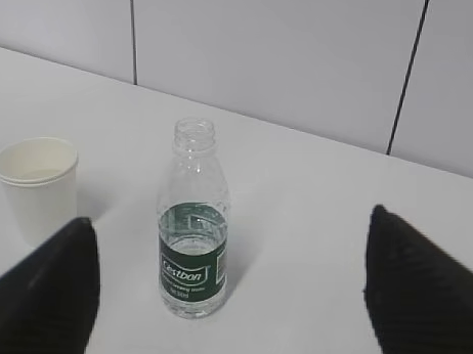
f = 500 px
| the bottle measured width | 5.5 cm |
